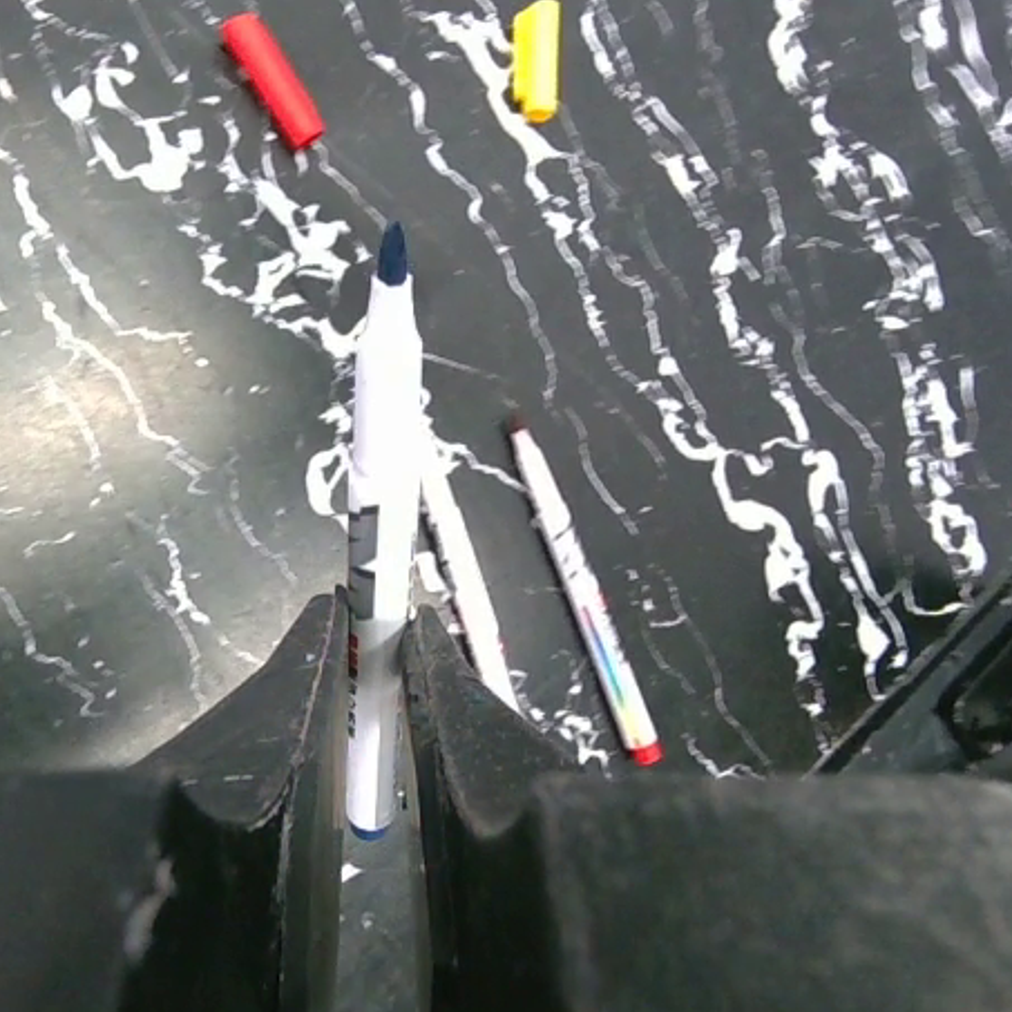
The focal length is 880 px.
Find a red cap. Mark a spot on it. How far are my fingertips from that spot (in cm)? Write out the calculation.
Where the fingertips would meet: pixel (375, 624), depth: about 14.9 cm
Red cap: pixel (251, 39), depth: about 26.8 cm
Forward = object depth - fingertip depth = 26.8 - 14.9 = 11.9 cm
Right of the fingertips: about -4.0 cm
Down from the fingertips: about -16.5 cm
Total distance = sqrt(forward^2 + right^2 + down^2) = sqrt(11.9^2 + (-4.0)^2 + (-16.5)^2) = 20.7 cm
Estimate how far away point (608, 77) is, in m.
0.337
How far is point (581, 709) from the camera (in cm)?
31.3
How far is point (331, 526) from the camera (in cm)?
28.0
